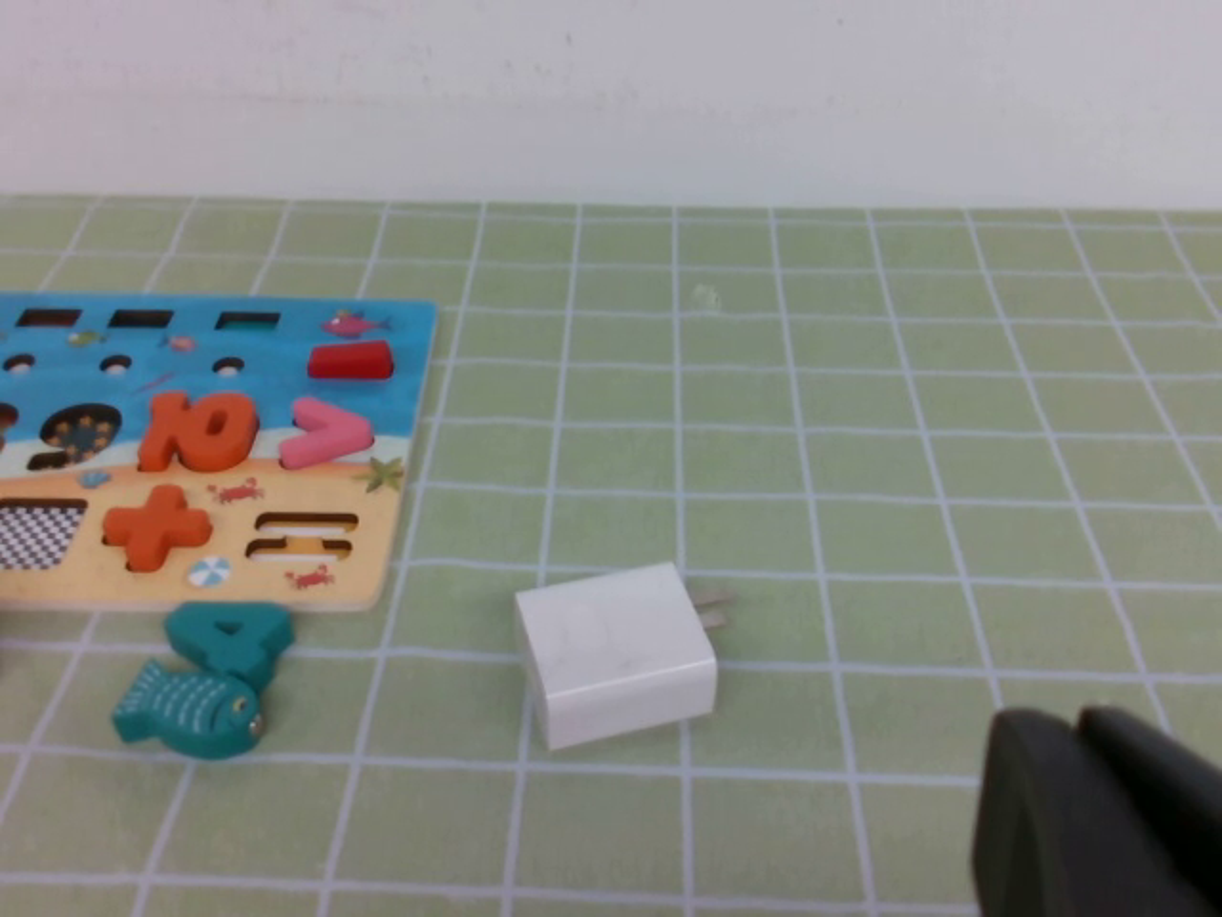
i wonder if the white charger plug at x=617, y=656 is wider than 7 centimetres no
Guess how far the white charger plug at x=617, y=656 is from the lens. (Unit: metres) Roughly 0.341 metres.
